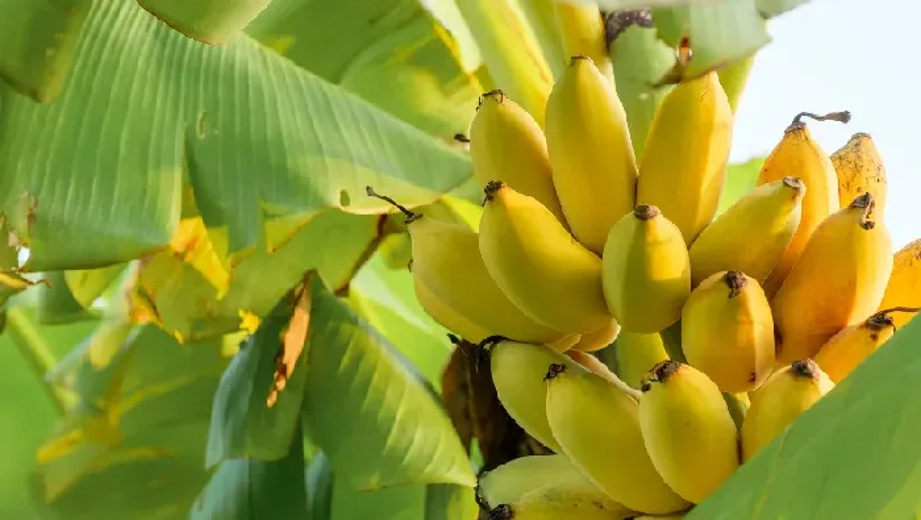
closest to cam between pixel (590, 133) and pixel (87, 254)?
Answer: Pixel (590, 133)
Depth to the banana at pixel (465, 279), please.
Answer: 61.3 cm
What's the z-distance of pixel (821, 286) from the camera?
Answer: 57.6 cm
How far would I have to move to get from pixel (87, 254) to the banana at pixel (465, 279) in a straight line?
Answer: 22.4 cm
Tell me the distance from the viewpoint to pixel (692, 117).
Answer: 60.0 cm
